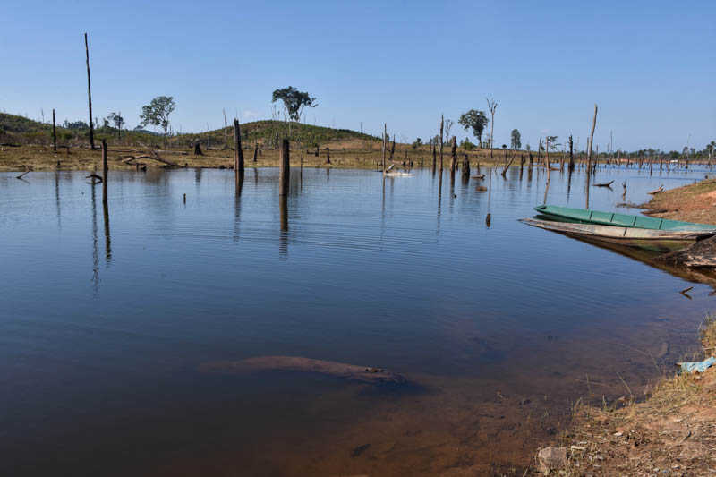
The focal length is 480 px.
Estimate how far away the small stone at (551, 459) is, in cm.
463.7
